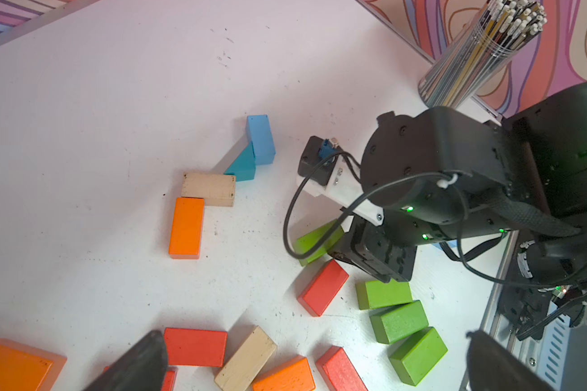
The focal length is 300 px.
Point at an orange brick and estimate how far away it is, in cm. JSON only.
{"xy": [185, 228], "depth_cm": 32.8}
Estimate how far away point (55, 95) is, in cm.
37.2
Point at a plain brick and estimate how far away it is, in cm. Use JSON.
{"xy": [208, 189], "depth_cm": 35.2}
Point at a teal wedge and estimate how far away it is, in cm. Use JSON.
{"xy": [241, 165], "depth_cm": 37.5}
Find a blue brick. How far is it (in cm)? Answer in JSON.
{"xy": [260, 139], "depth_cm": 39.6}
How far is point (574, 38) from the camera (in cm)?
50.5
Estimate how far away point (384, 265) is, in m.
0.29
